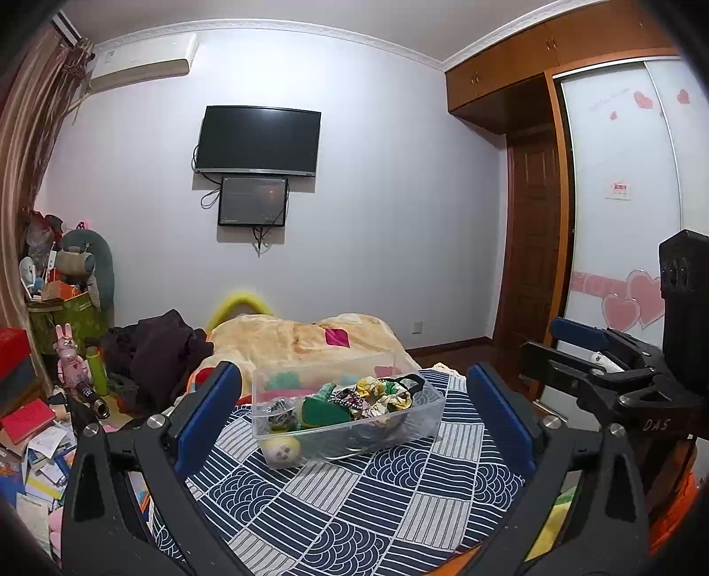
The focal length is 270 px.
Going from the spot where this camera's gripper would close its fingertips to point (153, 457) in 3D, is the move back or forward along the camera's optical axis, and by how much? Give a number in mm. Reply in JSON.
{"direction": "back", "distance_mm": 81}

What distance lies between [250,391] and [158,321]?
411 mm

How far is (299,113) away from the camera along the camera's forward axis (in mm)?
1402

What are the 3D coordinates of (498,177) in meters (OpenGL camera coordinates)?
(1.341, 1.024, -2.152)

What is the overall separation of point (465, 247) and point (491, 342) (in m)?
0.990

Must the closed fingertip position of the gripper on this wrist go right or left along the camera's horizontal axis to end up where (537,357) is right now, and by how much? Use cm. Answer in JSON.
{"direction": "right", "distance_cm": 9.7}

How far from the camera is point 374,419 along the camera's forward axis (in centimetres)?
31.0

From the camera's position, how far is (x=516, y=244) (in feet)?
6.799

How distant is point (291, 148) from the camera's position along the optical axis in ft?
4.729

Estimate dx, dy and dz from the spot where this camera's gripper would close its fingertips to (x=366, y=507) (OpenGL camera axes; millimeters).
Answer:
(14, -223, -108)

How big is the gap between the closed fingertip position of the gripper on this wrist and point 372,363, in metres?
0.366

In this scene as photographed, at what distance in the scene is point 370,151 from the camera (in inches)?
66.43

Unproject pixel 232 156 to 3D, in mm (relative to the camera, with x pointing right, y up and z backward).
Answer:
(-706, 748, -1325)

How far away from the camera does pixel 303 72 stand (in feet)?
4.598

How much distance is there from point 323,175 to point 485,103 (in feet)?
4.483

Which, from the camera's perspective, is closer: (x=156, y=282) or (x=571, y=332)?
(x=571, y=332)

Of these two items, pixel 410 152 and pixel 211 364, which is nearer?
pixel 211 364

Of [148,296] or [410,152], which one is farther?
[410,152]

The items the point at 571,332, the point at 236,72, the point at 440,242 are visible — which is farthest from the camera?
the point at 440,242

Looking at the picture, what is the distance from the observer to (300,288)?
1703 millimetres

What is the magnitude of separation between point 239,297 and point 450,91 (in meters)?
2.285

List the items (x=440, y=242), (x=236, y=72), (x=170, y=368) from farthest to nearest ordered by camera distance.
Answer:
(x=440, y=242) > (x=236, y=72) > (x=170, y=368)

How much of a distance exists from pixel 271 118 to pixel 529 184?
81.29 inches

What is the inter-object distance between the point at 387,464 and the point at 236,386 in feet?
0.981

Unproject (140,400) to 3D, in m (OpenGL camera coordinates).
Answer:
(-0.644, -0.343, -0.573)

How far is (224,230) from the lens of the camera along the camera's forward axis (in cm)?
146.2

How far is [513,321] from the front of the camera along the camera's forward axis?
6.942 feet
